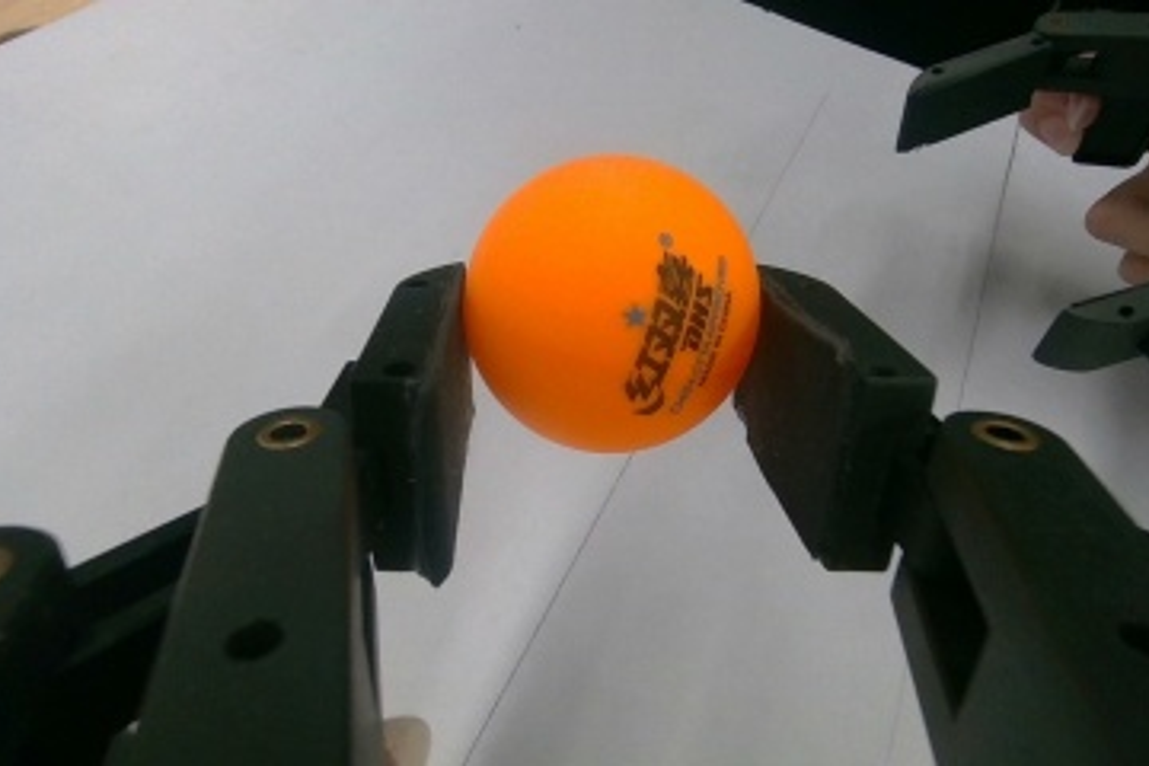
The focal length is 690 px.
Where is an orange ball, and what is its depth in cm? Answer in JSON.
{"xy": [611, 295], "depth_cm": 7.1}
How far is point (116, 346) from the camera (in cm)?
20.4
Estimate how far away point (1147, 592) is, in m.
0.052
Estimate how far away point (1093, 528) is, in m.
0.058
